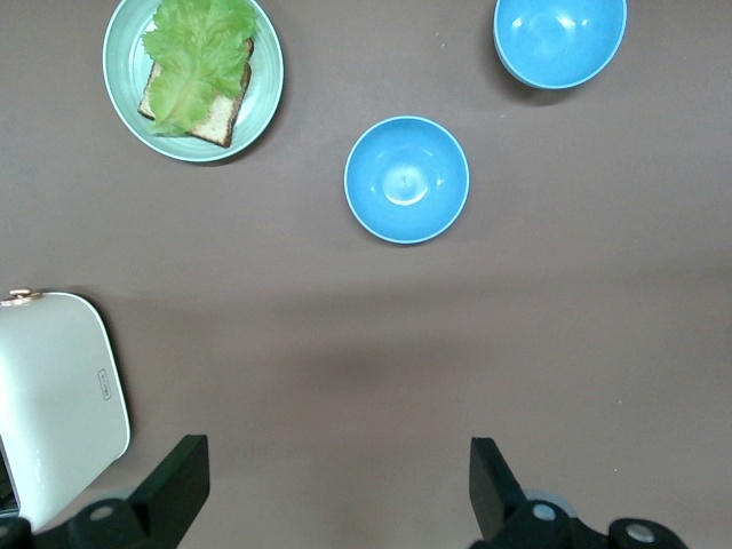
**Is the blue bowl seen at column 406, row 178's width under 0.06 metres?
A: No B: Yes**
A: No

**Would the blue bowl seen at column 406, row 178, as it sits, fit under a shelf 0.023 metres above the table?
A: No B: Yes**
A: No

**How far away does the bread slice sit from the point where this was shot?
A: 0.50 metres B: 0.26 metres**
A: 0.50 metres

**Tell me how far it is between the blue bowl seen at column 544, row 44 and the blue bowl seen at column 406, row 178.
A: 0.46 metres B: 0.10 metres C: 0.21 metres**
C: 0.21 metres

